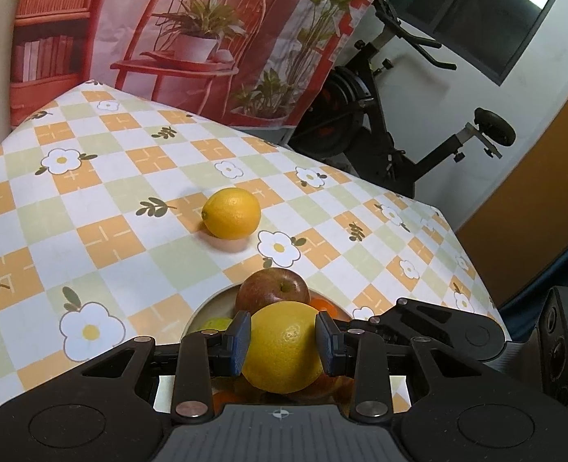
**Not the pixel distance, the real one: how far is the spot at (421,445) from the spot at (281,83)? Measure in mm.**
1268 millimeters

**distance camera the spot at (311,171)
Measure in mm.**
545 millimeters

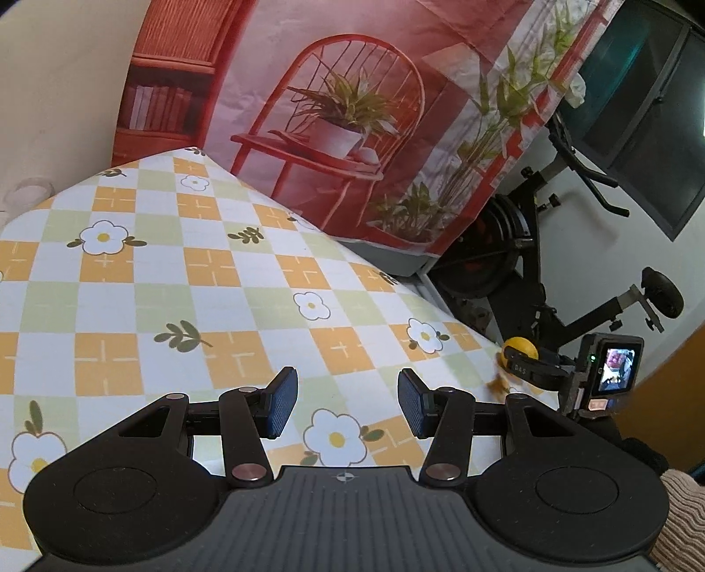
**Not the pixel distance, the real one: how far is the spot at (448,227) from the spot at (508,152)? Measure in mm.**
384 millimeters

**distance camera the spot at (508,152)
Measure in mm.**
1012 millimeters

